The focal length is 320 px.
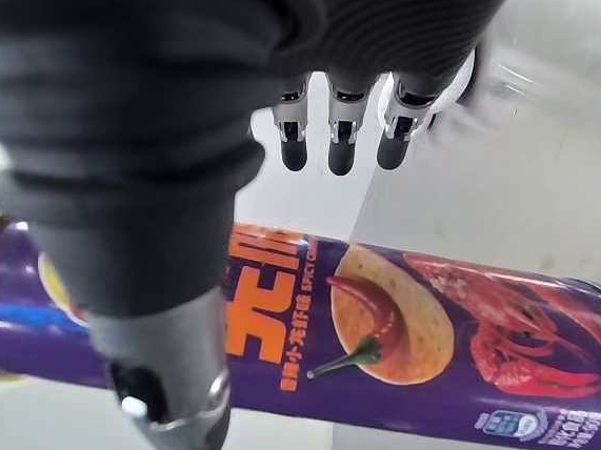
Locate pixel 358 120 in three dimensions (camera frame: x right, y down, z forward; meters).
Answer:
(0.029, -0.053, 0.163)

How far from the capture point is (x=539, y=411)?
0.096 metres

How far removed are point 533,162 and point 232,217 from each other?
0.224m

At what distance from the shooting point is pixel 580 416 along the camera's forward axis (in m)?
0.097

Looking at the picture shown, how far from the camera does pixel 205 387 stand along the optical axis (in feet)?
0.231

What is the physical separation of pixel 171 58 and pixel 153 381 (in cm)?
5.9

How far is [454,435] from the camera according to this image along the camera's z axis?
3.94 inches

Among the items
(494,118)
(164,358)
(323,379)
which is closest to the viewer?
(164,358)

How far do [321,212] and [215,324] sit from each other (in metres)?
0.623

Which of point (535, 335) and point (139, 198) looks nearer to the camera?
point (139, 198)

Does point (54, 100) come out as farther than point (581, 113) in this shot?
No

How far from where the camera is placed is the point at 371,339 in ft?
0.316

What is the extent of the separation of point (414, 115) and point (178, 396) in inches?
5.24

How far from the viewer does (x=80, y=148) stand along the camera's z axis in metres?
0.044

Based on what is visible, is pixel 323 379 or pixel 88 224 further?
pixel 323 379

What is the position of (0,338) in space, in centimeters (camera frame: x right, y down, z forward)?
(-8.6, 3.2, 8.9)

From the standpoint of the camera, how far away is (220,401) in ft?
0.247

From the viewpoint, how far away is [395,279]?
0.106 metres

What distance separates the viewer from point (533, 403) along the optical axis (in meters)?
0.095

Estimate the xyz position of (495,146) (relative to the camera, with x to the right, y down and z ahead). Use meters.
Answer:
(0.152, -0.061, 0.250)

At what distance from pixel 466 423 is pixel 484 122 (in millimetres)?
249

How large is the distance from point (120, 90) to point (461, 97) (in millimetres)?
344

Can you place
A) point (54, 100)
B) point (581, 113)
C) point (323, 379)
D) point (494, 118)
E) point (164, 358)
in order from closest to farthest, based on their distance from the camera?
point (54, 100) → point (164, 358) → point (323, 379) → point (581, 113) → point (494, 118)
